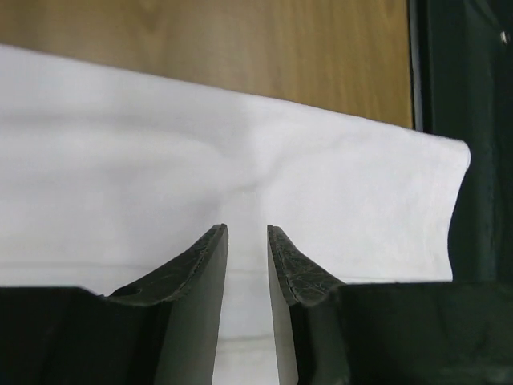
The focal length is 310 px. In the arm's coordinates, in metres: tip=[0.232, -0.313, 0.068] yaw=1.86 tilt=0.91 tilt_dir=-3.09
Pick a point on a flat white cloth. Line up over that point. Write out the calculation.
Flat white cloth: pixel (240, 160)
Going straight down, the gripper lands at: (224, 220)
Gap right in the image ≈ 0.011 m
Gap up in the image ≈ 0.040 m
Image right, in the arm's axes = (cos(yaw), sin(yaw)) = (cos(1.86), sin(1.86)) = (-0.285, 0.958)
Image up, in the arm's axes = (-sin(yaw), cos(yaw)) = (-0.958, -0.285)
Move = gap right * image right + gap up * image up = 0.011 * (-0.285, 0.958) + 0.040 * (-0.958, -0.285) = (-0.041, -0.001) m
New position = tip + move = (0.232, -0.313) + (-0.041, -0.001) = (0.191, -0.314) m
Length of the move = sqrt((-0.041)^2 + (-0.001)^2) = 0.041 m
Lined up before the move (within 0.02 m)? 0.041 >= 0.02, so no
